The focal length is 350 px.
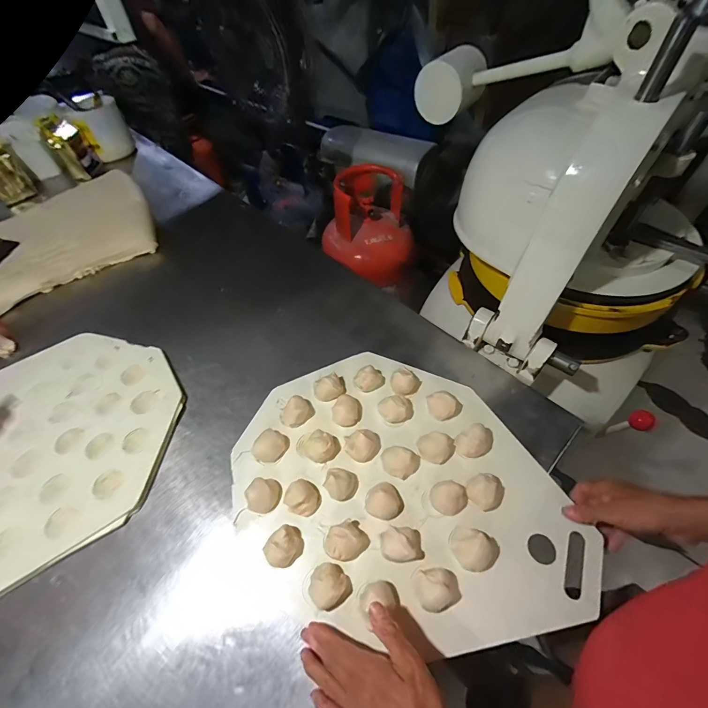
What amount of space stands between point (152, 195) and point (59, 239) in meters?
0.313

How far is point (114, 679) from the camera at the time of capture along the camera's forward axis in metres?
0.407

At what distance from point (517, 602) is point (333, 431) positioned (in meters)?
0.328

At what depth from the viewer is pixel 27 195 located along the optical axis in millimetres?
1073

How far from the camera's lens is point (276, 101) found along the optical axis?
102.1cm

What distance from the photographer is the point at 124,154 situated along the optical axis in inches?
46.51

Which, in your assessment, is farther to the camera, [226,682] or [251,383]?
[251,383]

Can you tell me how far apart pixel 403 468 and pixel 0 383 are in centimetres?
74.9

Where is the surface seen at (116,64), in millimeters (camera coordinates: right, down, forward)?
(-1269, -1547, 1860)

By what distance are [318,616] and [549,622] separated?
27.4 centimetres

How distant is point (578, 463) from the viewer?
144.0cm

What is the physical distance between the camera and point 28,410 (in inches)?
23.85

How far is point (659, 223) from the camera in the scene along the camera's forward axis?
2.211 feet

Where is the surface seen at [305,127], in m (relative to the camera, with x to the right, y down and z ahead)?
(-0.219, -1.015, 1.559)

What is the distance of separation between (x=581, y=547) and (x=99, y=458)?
71.1 cm

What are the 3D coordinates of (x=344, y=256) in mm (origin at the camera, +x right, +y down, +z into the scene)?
(-31, -312, 1113)

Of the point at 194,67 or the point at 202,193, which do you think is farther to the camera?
the point at 194,67

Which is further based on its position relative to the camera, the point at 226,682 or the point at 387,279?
the point at 387,279

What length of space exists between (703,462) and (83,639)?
74.98 inches

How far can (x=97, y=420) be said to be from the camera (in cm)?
58.9

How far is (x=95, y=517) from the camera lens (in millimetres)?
502

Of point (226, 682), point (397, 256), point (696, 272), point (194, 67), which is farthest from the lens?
point (194, 67)

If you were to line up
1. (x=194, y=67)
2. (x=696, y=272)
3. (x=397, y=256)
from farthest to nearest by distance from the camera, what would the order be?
(x=194, y=67), (x=397, y=256), (x=696, y=272)
